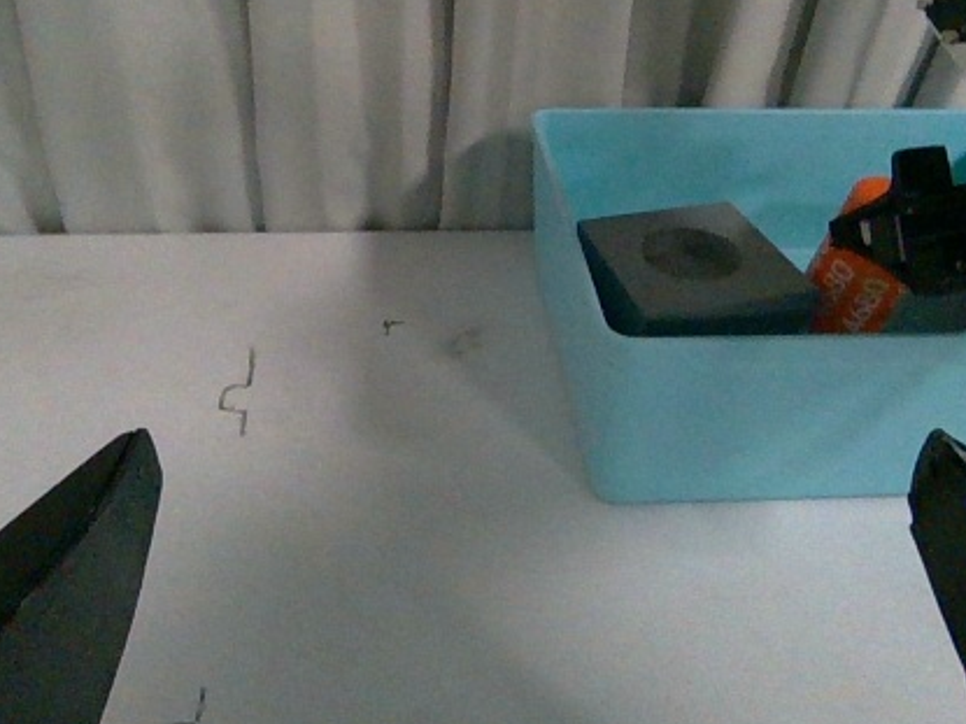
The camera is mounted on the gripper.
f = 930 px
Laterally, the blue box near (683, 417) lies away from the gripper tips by 10 centimetres to the right.
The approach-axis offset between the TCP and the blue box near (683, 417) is 23 centimetres.
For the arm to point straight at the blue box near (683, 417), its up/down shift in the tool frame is 19 centimetres down.
